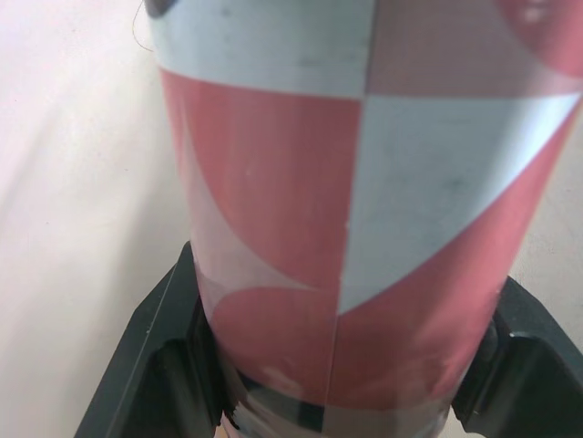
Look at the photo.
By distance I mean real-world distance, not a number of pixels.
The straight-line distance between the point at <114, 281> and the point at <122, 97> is 0.089 meters.
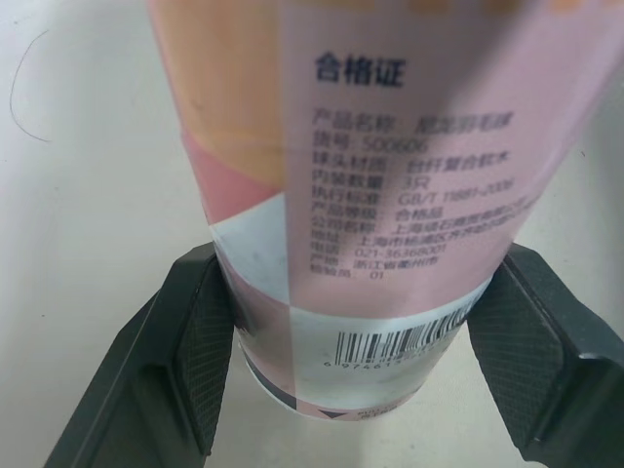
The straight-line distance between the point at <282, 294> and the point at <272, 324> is 0.009 meters.
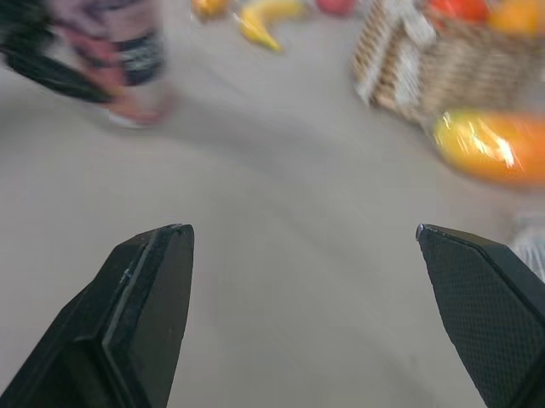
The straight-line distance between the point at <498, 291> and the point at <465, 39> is 0.308 meters.
